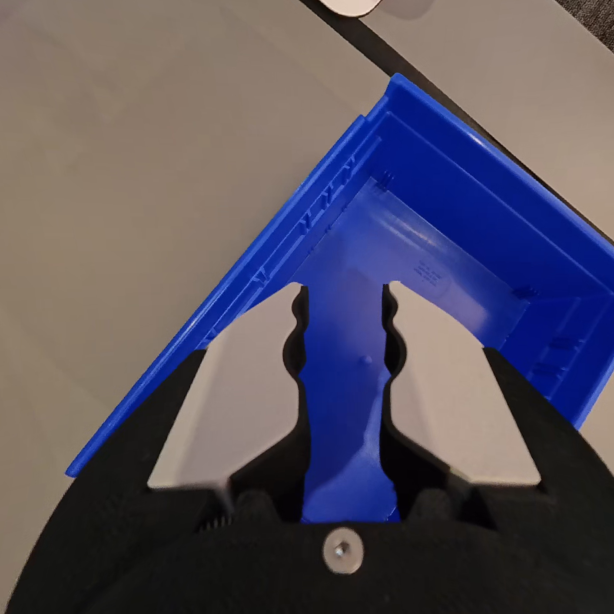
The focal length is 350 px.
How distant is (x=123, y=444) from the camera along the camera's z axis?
2.95 inches

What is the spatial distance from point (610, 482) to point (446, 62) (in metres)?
0.370

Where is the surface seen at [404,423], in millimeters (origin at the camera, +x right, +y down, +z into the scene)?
(21, 25, 72)

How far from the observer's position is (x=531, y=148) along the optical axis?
0.305m

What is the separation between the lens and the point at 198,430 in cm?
7.6

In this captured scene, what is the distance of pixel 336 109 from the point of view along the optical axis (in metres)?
0.307

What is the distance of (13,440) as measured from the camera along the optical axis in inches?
11.30

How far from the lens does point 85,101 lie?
30.5 centimetres

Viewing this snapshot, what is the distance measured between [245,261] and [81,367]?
183 mm

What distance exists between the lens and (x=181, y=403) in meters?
0.083

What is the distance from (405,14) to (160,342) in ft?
1.185

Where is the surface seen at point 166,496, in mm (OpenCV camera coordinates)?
(-24, 33, 65)

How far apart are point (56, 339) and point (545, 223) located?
0.362m

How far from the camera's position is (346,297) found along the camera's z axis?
29.2 cm

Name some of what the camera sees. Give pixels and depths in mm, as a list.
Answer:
- blue bin [562,237]: 211 mm
